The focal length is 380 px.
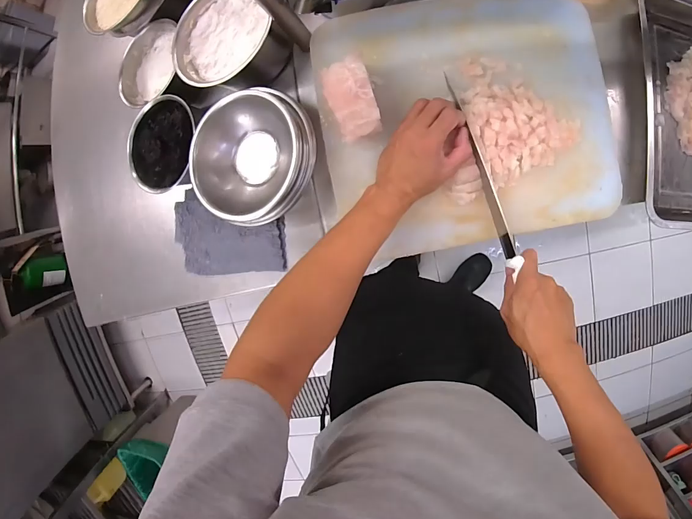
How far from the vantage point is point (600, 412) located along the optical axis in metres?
0.29

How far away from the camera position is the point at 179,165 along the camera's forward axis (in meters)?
0.47

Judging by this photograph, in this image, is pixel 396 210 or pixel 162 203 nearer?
pixel 396 210

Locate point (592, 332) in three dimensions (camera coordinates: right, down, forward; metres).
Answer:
(1.006, 0.311, 1.296)

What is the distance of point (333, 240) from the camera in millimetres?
398

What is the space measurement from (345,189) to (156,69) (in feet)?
1.22

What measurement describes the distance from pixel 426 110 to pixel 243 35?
291 millimetres

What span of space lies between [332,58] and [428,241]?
28.2cm

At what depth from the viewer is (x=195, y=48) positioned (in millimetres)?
450

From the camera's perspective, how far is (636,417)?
1273mm

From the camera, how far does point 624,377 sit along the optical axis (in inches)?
50.27

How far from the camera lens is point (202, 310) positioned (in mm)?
1562

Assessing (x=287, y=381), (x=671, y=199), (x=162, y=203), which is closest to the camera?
(x=287, y=381)

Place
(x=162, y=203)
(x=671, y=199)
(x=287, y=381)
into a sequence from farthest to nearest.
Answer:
(x=162, y=203) > (x=671, y=199) > (x=287, y=381)

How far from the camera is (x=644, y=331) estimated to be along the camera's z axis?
1245 mm

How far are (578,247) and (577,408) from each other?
1117mm

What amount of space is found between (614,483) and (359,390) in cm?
33.2

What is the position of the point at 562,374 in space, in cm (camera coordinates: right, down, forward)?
(21.9, 12.3, 33.1)

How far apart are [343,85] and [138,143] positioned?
33.2 centimetres

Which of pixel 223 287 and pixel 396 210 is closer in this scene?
pixel 396 210

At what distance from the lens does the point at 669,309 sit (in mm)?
1225

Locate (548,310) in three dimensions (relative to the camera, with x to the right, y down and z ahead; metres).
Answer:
(0.220, 0.057, 0.368)
